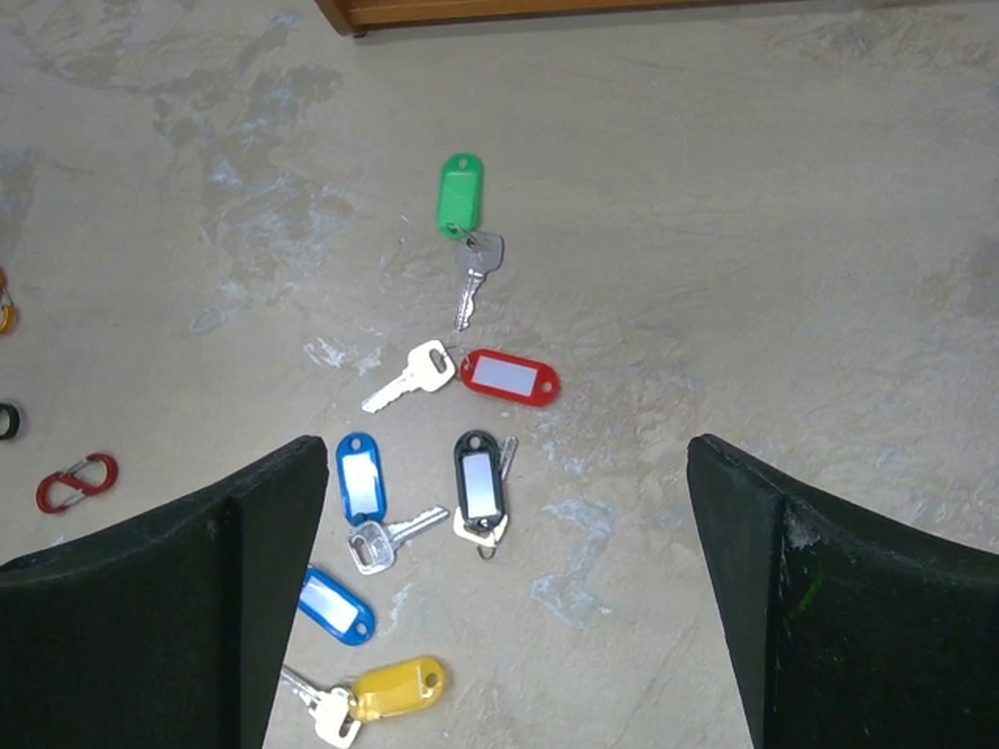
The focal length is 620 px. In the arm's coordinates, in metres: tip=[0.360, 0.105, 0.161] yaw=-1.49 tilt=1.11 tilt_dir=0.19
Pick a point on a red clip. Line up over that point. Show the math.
Red clip: at (67, 476)
Going straight down, the gripper lands at: (576, 477)
Offset right in the image ≈ -0.289 m
Offset up in the image ≈ 0.002 m
Image right, in the arm's axes = (cos(yaw), sin(yaw)) = (cos(-1.49), sin(-1.49)) = (0.081, -0.997)
Image up, in the arm's axes = (-sin(yaw), cos(yaw)) = (0.997, 0.081)
Move = offset right · image right + offset up · image up = -0.289 · (0.081, -0.997) + 0.002 · (0.997, 0.081) = (-0.021, 0.288) m
Target = tip + move = (0.360, 0.105) + (-0.021, 0.288) = (0.339, 0.393) m
Length of the move = √((-0.021)² + 0.288²) = 0.289 m
Lined up to begin with (within 0.02 m)? 0.289 ≥ 0.02, so no
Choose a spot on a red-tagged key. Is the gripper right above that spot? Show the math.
Red-tagged key: at (490, 373)
Going straight down, the gripper lands at: (576, 477)
Offset right in the image ≈ -0.039 m
Offset up in the image ≈ 0.050 m
Image right, in the arm's axes = (cos(yaw), sin(yaw)) = (cos(-1.49), sin(-1.49)) = (0.081, -0.997)
Image up, in the arm's axes = (-sin(yaw), cos(yaw)) = (0.997, 0.081)
Move = offset right · image right + offset up · image up = -0.039 · (0.081, -0.997) + 0.050 · (0.997, 0.081) = (0.047, 0.043) m
Target = tip + move = (0.360, 0.105) + (0.047, 0.043) = (0.407, 0.148) m
Length of the move = √(0.047² + 0.043²) = 0.064 m
Lined up (within 0.02 m)? 0.064 ≥ 0.02, so no
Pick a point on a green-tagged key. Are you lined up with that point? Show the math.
Green-tagged key: at (459, 198)
Going straight down, the gripper lands at: (576, 477)
Offset right in the image ≈ -0.056 m
Offset up in the image ≈ 0.145 m
Image right, in the arm's axes = (cos(yaw), sin(yaw)) = (cos(-1.49), sin(-1.49)) = (0.081, -0.997)
Image up, in the arm's axes = (-sin(yaw), cos(yaw)) = (0.997, 0.081)
Move = offset right · image right + offset up · image up = -0.056 · (0.081, -0.997) + 0.145 · (0.997, 0.081) = (0.140, 0.068) m
Target = tip + move = (0.360, 0.105) + (0.140, 0.068) = (0.500, 0.173) m
Length of the move = √(0.140² + 0.068²) = 0.156 m
Lined up (within 0.02 m)? 0.156 ≥ 0.02, so no
